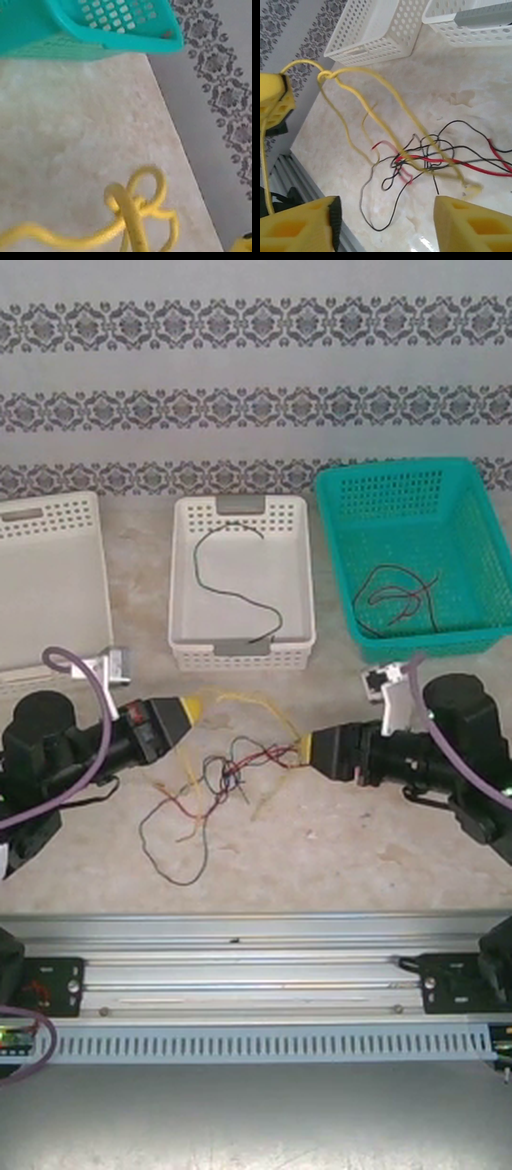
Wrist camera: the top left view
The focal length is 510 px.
Prompt: From where this photo was taken, how far away is pixel (0, 100) in cm?
Response: 43.6 cm.

Prompt: Relative to the camera, is pixel (85, 170) farther off than pixel (220, 21)? Return a boolean.
Response: False

Prompt: Which object, pixel (70, 162) or pixel (122, 63), has more distance to the camera?
Response: Pixel (122, 63).

Prompt: Tell me the distance from the viewpoint to pixel (103, 104). (Unit: cm)
Response: 58.6 cm.

Prompt: Tell me the distance from the camera to pixel (9, 44). (Unit: cm)
Response: 41.2 cm.

